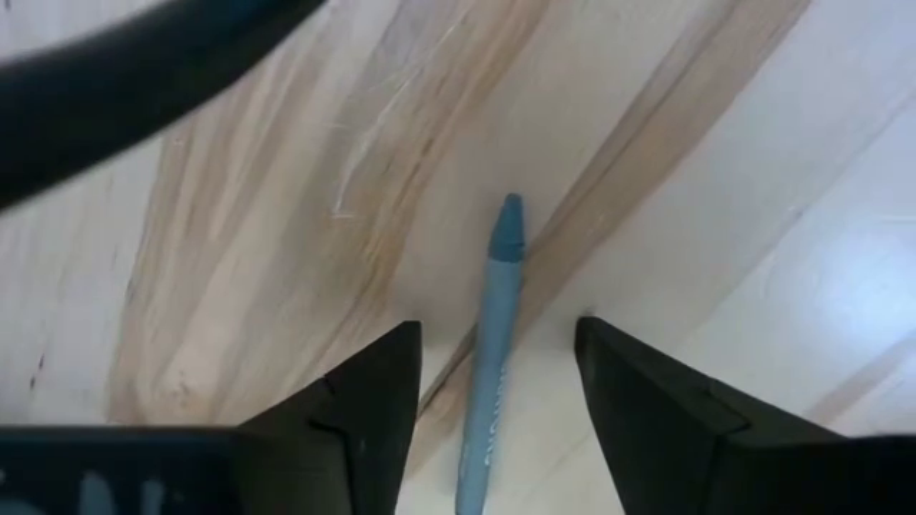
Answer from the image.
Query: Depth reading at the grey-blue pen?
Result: That's 9.2 centimetres.
